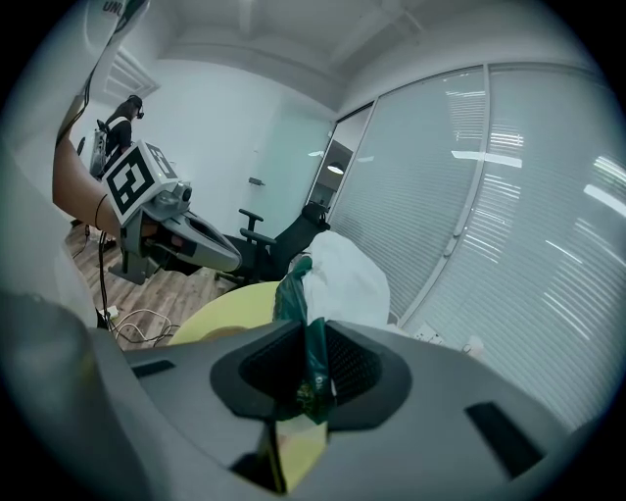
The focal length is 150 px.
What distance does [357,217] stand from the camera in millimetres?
1080

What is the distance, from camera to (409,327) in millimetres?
581

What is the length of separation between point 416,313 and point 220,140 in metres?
2.520

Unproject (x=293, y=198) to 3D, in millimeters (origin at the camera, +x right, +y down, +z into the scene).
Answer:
(-285, -756, 2060)

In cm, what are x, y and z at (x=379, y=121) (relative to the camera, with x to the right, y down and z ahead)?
(59.3, -114.5, 98.1)

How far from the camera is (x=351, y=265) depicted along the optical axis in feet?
0.415

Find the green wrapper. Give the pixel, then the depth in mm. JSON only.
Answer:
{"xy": [294, 294], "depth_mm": 112}

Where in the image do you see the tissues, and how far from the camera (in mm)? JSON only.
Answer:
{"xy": [344, 278], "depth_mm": 119}

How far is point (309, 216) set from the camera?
4.107 ft

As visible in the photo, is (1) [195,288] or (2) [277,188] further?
(2) [277,188]

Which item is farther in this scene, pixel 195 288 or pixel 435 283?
pixel 195 288

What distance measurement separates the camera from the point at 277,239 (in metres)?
1.390

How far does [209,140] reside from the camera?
54.12 inches

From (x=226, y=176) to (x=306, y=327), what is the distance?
2.161 m

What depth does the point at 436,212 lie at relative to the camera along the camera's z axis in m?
0.568

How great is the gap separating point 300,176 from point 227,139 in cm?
110.6

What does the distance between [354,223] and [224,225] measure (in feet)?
5.770

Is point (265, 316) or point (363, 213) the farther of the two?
point (363, 213)

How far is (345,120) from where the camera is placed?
161.1 cm
